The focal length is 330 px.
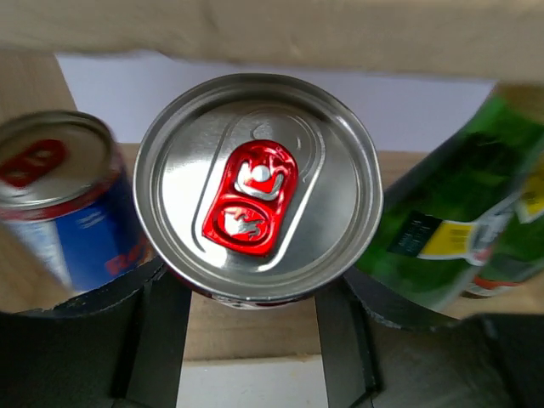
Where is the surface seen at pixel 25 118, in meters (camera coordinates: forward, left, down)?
(0.136, 0.102, -0.036)

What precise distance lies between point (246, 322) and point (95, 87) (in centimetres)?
22.9

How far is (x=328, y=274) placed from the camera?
8.2cm

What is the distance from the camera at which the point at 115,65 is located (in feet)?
0.883

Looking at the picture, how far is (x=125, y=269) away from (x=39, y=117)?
0.260 feet

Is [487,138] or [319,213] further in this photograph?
[487,138]

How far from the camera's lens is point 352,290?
93 millimetres

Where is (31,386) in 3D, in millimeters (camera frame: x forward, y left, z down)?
(71, 51, 39)

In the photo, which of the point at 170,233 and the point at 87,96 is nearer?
the point at 170,233

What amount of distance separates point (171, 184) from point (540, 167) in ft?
0.627

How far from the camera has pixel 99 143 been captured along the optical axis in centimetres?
13.4

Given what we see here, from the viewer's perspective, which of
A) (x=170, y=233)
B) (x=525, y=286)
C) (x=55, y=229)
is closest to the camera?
(x=170, y=233)

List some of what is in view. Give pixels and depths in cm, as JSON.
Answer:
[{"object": "blue can", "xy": [59, 200], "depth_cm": 11.7}, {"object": "green bottle", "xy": [459, 230], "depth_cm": 13.8}]

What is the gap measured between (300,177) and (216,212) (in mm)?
23

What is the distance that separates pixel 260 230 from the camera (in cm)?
8.5

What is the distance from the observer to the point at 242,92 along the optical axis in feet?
0.296

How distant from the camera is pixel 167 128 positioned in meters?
0.089

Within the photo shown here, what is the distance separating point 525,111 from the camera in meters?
0.117
